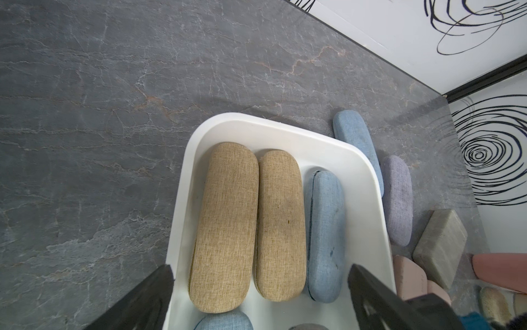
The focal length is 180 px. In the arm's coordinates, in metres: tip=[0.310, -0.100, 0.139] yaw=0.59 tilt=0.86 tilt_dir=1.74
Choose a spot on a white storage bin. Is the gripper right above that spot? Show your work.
White storage bin: pixel (317, 151)
Spot straight below the gripper: (219, 250)
Gap right in the image: about 0.120 m
Gap up in the image: about 0.109 m
Image right, in the arm's axes = (cos(yaw), sin(yaw)) = (cos(0.59), sin(0.59)) = (0.831, 0.556)
Image up, in the arm's axes = (-sin(yaw), cos(yaw)) = (-0.556, 0.831)
Move = gap right * image right + gap up * image up = 0.120 * (0.831, 0.556) + 0.109 * (-0.556, 0.831) = (0.039, 0.157) m
Target = tip + move = (0.310, -0.100) + (0.039, 0.157) = (0.349, 0.057) m
Length of the move = sqrt(0.039^2 + 0.157^2) = 0.162 m
Lined up (within 0.02 m)? 0.162 >= 0.02, so no
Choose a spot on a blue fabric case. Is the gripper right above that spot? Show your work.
Blue fabric case: pixel (322, 191)
Spot straight below the gripper: (219, 250)
Gap right in the image: about 0.137 m
Gap up in the image: about 0.062 m
Image right, in the arm's axes = (cos(yaw), sin(yaw)) = (cos(0.59), sin(0.59)) = (0.831, 0.556)
Image up, in the arm's axes = (-sin(yaw), cos(yaw)) = (-0.556, 0.831)
Move = gap right * image right + gap up * image up = 0.137 * (0.831, 0.556) + 0.062 * (-0.556, 0.831) = (0.079, 0.128) m
Target = tip + move = (0.310, -0.100) + (0.079, 0.128) = (0.389, 0.028) m
Length of the move = sqrt(0.079^2 + 0.128^2) = 0.150 m
Lined up (within 0.02 m)? 0.150 >= 0.02, so no
